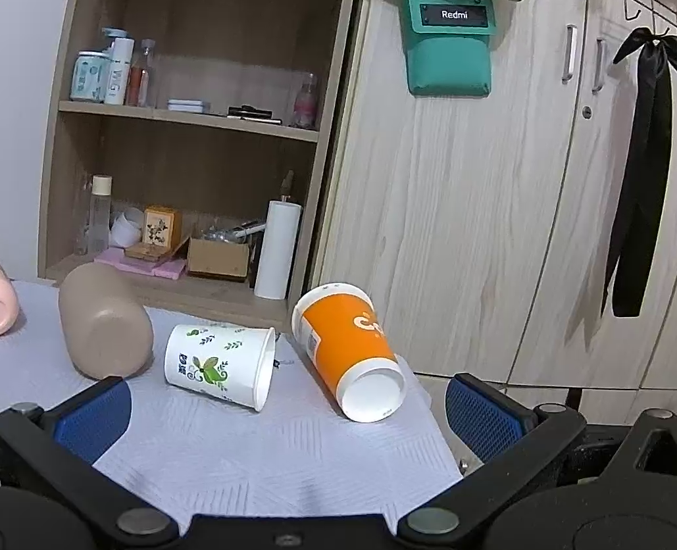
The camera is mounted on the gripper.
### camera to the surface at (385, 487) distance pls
The depth is 0.332 meters.

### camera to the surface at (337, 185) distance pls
The depth is 0.746 meters.

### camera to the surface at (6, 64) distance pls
The depth is 0.975 meters.

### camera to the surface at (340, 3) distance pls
The depth is 0.734 meters.

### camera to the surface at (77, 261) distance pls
The depth is 0.872 meters.

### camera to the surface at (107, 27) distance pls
The depth is 0.763 meters.

